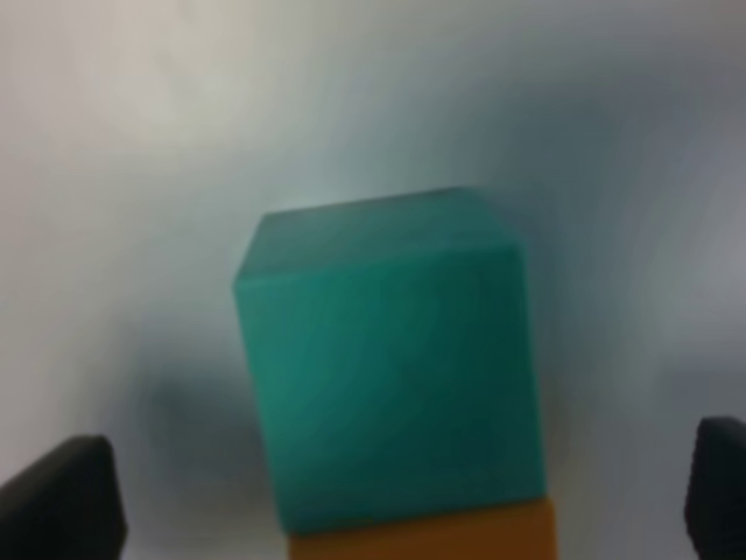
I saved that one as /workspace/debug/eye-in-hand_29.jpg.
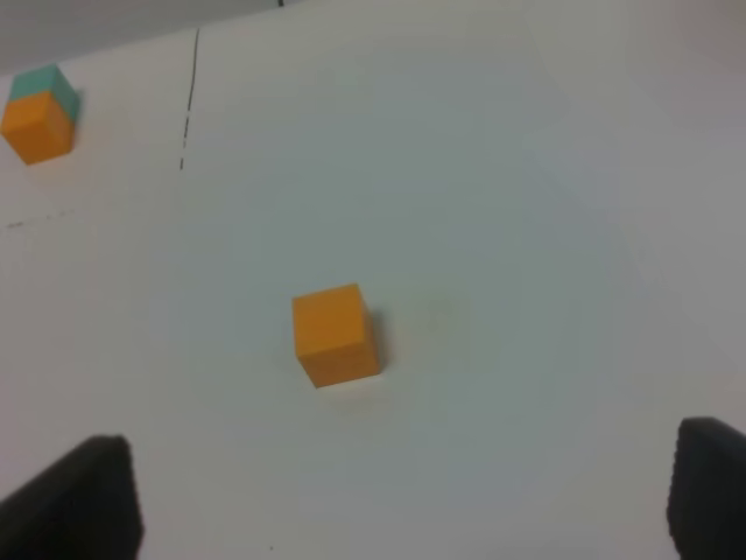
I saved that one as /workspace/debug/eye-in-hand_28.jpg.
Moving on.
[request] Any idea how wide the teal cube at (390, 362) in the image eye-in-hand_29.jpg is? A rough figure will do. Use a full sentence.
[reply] The real width of the teal cube at (390, 362) in the image eye-in-hand_29.jpg is roughly 0.04m.
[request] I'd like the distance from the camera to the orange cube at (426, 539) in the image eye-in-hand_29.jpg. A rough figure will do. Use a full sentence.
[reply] The depth at the orange cube at (426, 539) in the image eye-in-hand_29.jpg is 0.11m.
